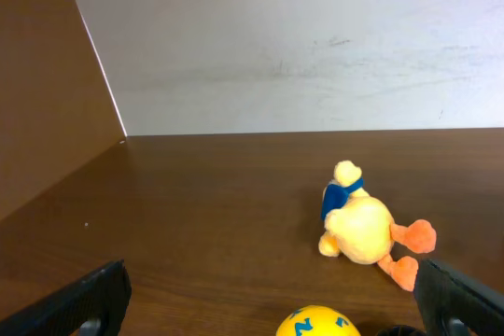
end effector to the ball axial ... 64 millimeters
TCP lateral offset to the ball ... 28 millimeters to the right
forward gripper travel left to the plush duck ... 162 millimeters
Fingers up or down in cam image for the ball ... down
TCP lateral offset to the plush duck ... 83 millimeters to the right
